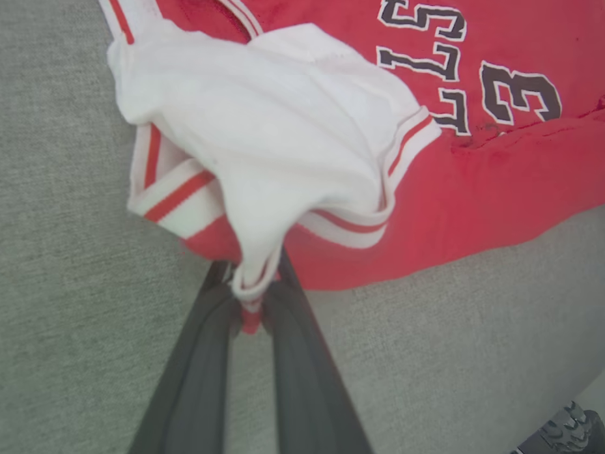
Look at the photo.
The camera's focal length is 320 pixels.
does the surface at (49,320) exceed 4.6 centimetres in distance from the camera yes
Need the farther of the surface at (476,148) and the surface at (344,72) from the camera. the surface at (476,148)
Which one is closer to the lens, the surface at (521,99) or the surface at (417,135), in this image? the surface at (417,135)
